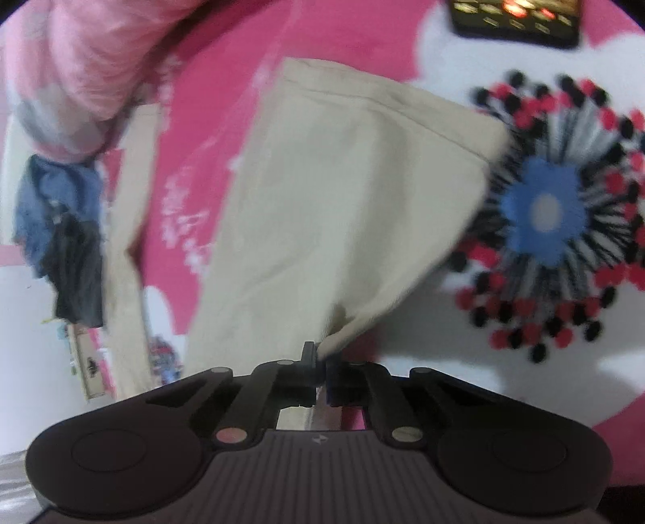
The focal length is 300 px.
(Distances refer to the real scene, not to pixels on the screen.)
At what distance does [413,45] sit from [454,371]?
0.506 ft

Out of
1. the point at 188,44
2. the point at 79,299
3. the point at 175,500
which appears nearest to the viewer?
the point at 175,500

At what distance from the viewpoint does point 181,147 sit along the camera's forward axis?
0.769 feet

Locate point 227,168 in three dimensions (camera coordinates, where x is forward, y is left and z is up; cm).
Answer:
(19.0, 6.8, 7.7)

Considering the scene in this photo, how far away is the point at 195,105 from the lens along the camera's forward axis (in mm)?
216

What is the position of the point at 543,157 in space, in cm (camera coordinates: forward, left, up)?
(8.6, -8.5, 4.7)

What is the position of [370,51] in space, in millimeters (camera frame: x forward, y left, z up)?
(119, -24, 116)

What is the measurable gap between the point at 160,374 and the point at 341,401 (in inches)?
12.42

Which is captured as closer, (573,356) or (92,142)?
(573,356)

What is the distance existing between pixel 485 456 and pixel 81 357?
5.178 ft

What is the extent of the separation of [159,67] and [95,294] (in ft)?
1.301

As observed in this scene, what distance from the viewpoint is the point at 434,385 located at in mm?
76

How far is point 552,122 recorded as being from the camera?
79 millimetres

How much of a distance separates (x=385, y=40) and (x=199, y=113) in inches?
6.79

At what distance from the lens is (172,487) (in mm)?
37

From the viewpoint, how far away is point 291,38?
0.145 meters

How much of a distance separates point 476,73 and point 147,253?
0.343m

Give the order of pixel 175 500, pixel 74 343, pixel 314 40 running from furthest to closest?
pixel 74 343, pixel 314 40, pixel 175 500

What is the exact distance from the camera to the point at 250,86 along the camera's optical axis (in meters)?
0.171

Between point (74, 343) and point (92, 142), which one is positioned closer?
point (92, 142)

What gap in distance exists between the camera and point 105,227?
0.420 meters

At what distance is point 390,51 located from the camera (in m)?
0.112

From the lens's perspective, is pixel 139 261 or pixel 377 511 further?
pixel 139 261
